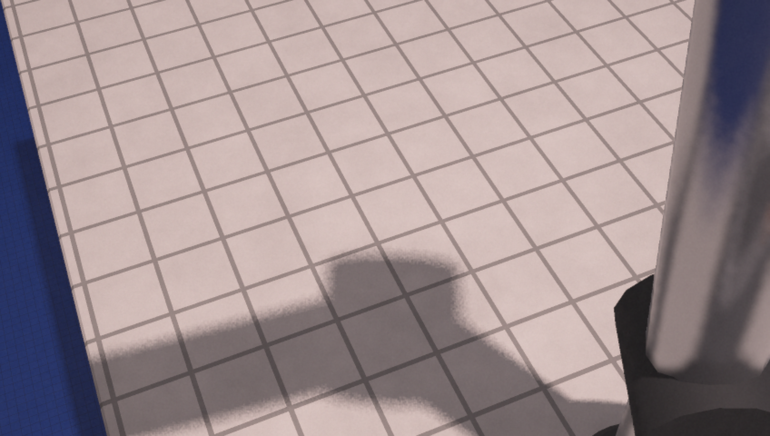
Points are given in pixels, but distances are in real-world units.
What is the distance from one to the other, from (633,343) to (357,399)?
22.8 cm

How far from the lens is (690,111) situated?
0.293 meters

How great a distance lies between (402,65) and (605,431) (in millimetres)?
392

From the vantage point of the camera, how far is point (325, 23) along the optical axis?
853 mm

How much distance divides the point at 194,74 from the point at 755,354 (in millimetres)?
573

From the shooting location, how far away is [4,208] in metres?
1.872

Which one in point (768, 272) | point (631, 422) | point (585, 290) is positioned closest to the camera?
point (768, 272)

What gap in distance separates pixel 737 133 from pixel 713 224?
4.3 cm

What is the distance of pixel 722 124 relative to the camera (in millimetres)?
281

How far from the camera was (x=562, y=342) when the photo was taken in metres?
0.619

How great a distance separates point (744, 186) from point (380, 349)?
0.361 meters

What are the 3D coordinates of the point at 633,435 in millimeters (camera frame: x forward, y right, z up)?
(448, 120, -105)

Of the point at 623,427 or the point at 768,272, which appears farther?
the point at 623,427

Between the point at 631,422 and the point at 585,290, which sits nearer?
the point at 631,422

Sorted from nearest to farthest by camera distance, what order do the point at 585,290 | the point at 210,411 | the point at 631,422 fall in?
the point at 631,422 → the point at 210,411 → the point at 585,290

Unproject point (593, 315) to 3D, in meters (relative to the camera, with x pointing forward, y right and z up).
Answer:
(0.633, 0.142, -0.067)

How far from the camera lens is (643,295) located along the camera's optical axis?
424 millimetres

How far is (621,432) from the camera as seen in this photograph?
0.465m

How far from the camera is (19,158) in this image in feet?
6.446

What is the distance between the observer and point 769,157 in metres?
0.280

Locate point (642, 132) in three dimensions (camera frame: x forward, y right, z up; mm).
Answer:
(748, 208, 69)

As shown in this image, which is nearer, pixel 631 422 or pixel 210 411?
pixel 631 422
